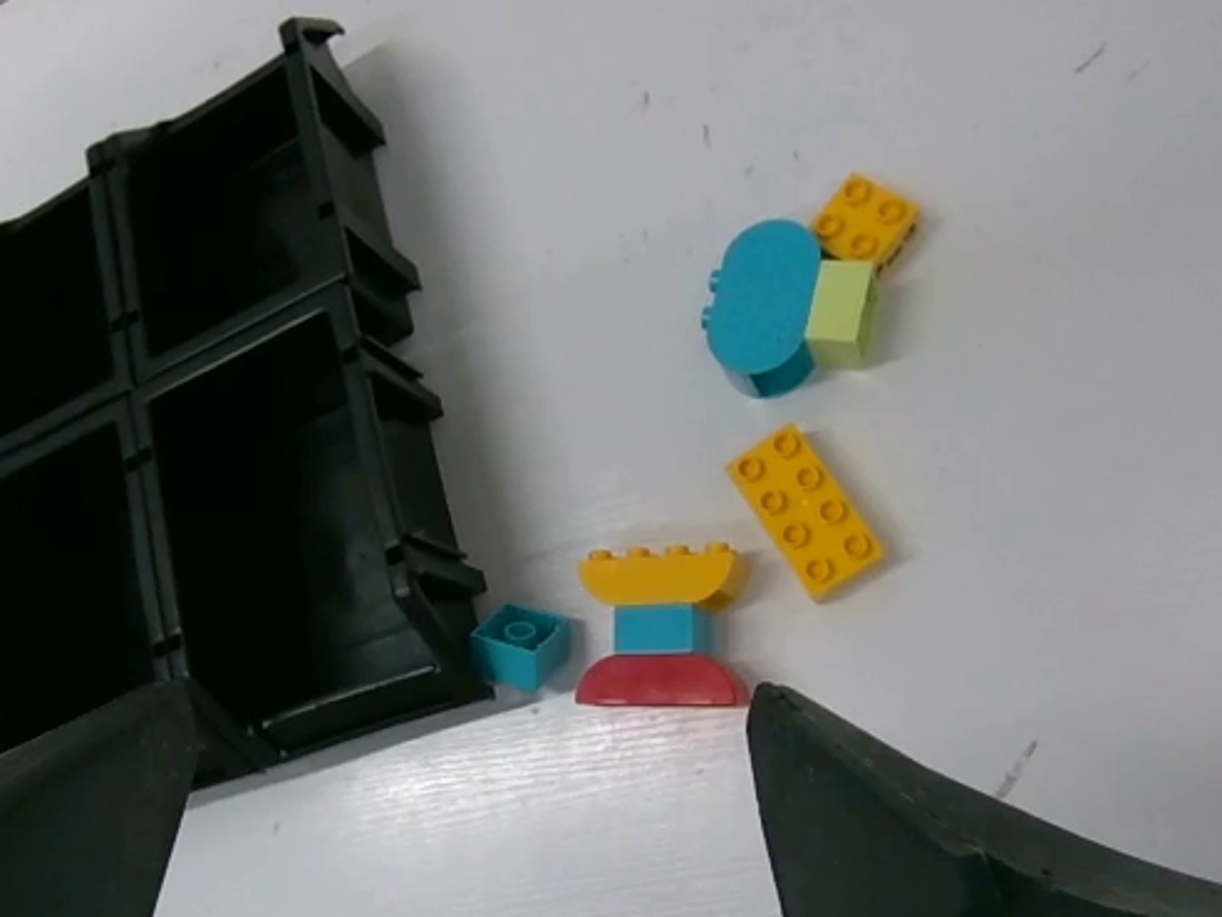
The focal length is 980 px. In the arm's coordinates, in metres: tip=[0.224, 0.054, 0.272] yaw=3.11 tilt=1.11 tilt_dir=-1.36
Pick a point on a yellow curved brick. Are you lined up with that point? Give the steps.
Yellow curved brick: pixel (677, 576)
Spot straight below the gripper: (784, 739)
Offset right in the image ≈ -0.031 m
Offset up in the image ≈ 0.062 m
Image right, in the arm's axes = (cos(yaw), sin(yaw)) = (cos(3.11), sin(3.11)) = (-1.000, 0.032)
Image up, in the arm's axes = (-sin(yaw), cos(yaw)) = (-0.032, -1.000)
Move = offset right × image right + offset up × image up = -0.031 × (-1.000, 0.032) + 0.062 × (-0.032, -1.000) = (0.029, -0.063) m
Goal = tip + move = (0.224, 0.054) + (0.029, -0.063) = (0.253, -0.009) m
Length of the move = √(0.029² + (-0.063)²) = 0.069 m
Lined up (within 0.02 m)? 0.069 ≥ 0.02, so no
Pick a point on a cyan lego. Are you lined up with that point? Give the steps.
Cyan lego: pixel (519, 645)
Spot straight below the gripper: (784, 739)
Offset right in the image ≈ -0.100 m
Offset up in the image ≈ 0.039 m
Image right, in the arm's axes = (cos(yaw), sin(yaw)) = (cos(3.11), sin(3.11)) = (-1.000, 0.032)
Image up, in the arm's axes = (-sin(yaw), cos(yaw)) = (-0.032, -1.000)
Move = offset right × image right + offset up × image up = -0.100 × (-1.000, 0.032) + 0.039 × (-0.032, -1.000) = (0.099, -0.042) m
Goal = tip + move = (0.224, 0.054) + (0.099, -0.042) = (0.323, 0.012) m
Length of the move = √(0.099² + (-0.042)²) = 0.108 m
Lined up (within 0.02 m)? 0.108 ≥ 0.02, so no
